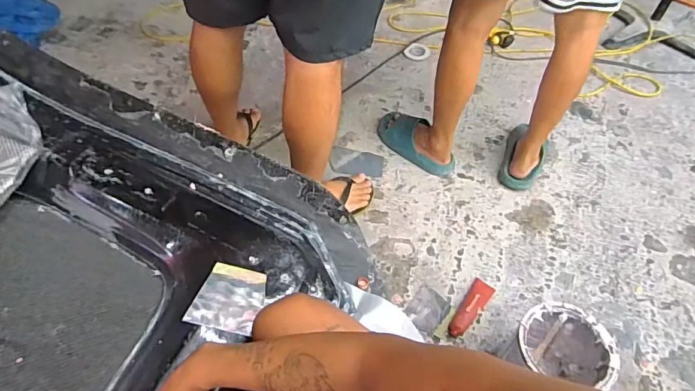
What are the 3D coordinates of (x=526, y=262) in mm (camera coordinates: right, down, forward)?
(438, 163, 1101)

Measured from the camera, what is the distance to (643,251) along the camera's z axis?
3.667 ft

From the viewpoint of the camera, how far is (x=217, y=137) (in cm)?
80.3

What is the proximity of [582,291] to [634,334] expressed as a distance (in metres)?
0.132

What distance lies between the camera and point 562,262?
1098 mm

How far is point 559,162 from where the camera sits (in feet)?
4.293

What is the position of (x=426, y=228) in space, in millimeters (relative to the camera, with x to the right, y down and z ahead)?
(204, 84, 1157)

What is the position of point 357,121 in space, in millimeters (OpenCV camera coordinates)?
(32, -229, 1392)

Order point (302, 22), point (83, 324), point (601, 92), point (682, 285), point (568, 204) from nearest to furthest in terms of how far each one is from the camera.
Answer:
point (83, 324) < point (302, 22) < point (682, 285) < point (568, 204) < point (601, 92)

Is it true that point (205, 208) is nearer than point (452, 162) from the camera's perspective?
Yes

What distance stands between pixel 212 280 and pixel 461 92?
69.9 cm

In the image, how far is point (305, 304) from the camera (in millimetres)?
609

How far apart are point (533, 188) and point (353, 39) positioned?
725mm

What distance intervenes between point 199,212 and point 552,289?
2.672 ft

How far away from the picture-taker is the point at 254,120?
1.362 meters

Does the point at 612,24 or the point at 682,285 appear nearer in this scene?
the point at 682,285

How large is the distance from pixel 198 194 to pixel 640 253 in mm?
1049

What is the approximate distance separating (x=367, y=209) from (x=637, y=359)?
2.245 ft

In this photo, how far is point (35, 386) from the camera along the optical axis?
0.608 m

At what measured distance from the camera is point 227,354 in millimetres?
509

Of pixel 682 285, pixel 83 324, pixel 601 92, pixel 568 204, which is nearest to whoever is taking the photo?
pixel 83 324

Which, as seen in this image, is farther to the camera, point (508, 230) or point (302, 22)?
point (508, 230)

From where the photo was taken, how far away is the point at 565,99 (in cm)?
102.7
